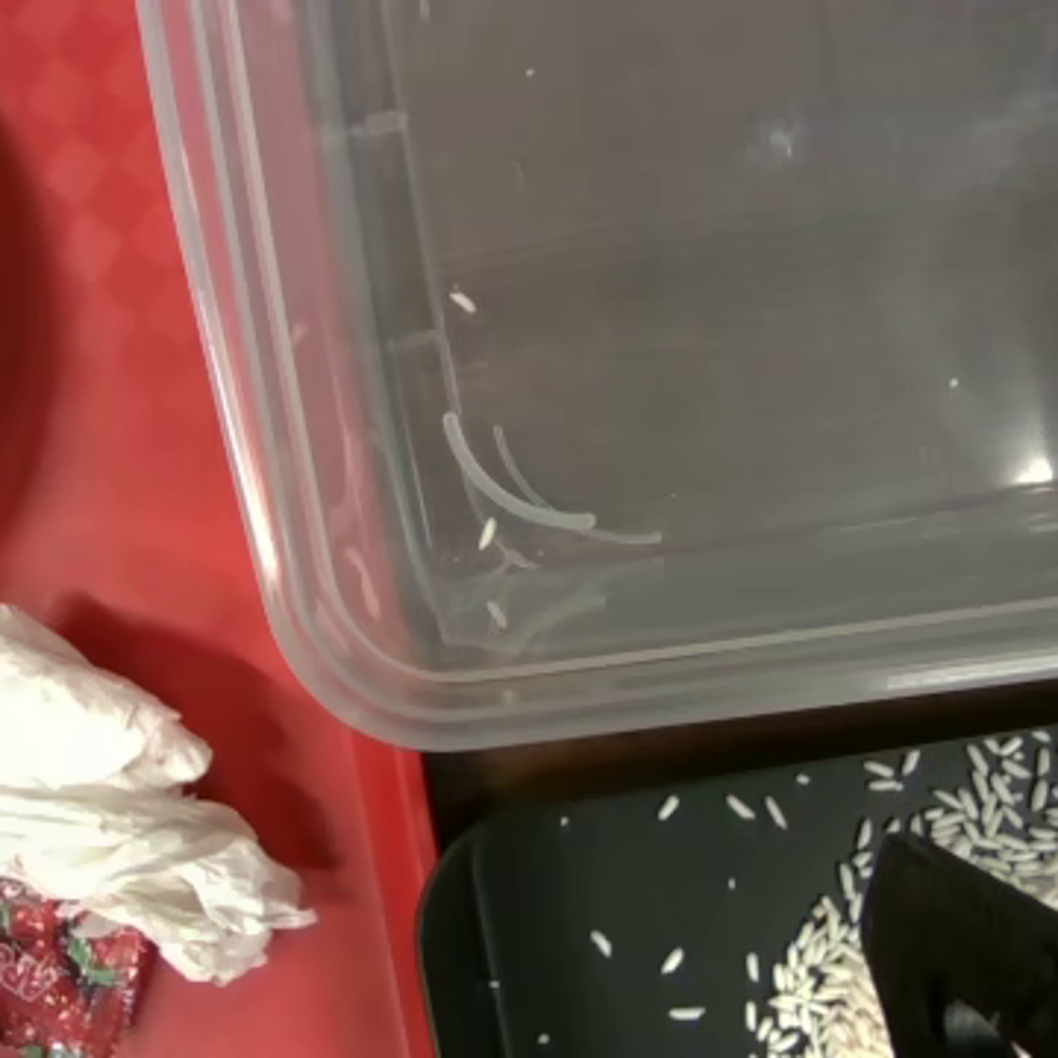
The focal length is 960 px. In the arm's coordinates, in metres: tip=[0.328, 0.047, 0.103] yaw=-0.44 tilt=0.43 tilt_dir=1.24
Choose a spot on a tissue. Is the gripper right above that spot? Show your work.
Tissue: pixel (80, 780)
Going straight down, the gripper lands at: (435, 695)
Offset right in the image ~ -0.066 m
Offset up in the image ~ -0.015 m
Image right, in the arm's axes = (cos(yaw), sin(yaw)) = (cos(-0.44), sin(-0.44)) = (0.905, -0.426)
Image up, in the arm's axes = (-sin(yaw), cos(yaw)) = (0.426, 0.905)
Move = offset right * image right + offset up * image up = -0.066 * (0.905, -0.426) + (-0.015) * (0.426, 0.905) = (-0.066, 0.015) m
Goal = tip + move = (0.328, 0.047) + (-0.066, 0.015) = (0.262, 0.062) m
Length of the move = sqrt((-0.066)**2 + 0.015**2) = 0.068 m
Lined up (within 0.02 m)? 0.068 >= 0.02, so no
